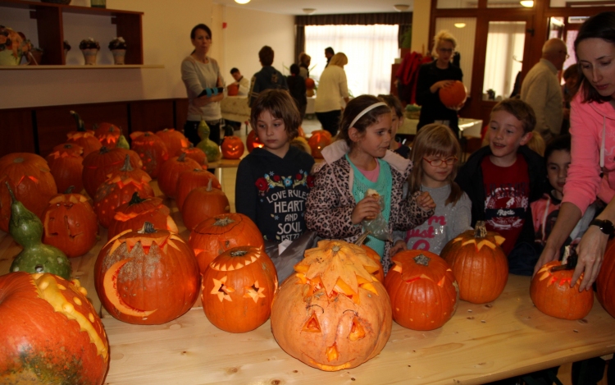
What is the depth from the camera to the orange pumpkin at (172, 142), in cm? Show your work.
Edges: (163, 129), (179, 154)
Actual span across the line of sight: about 26.1 cm
Span in pixels = sqrt((179 - 163)^2 + (154 - 129)^2) = 30 px
Focal length: about 470 px
Depth = focal length * actual span / span in pixels = 470 * 26.1 / 30 = 408.9 cm
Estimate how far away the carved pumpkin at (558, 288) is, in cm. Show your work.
Edges: (529, 291), (593, 291)
Actual span across the line of sight: about 23.3 cm
Span in pixels = 593 - 529 = 64 px
Depth = focal length * actual span / span in pixels = 470 * 23.3 / 64 = 171.1 cm
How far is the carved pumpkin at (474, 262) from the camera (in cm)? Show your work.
Edges: (478, 221), (478, 304)
Actual span across the line of sight: about 32.6 cm
Span in pixels = 304 - 221 = 83 px
Depth = focal length * actual span / span in pixels = 470 * 32.6 / 83 = 184.6 cm
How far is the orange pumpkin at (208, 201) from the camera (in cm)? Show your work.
Edges: (181, 215), (225, 194)
Actual span across the line of sight: about 26.7 cm
Span in pixels = sqrt((225 - 181)^2 + (215 - 194)^2) = 49 px
Depth = focal length * actual span / span in pixels = 470 * 26.7 / 49 = 256.1 cm
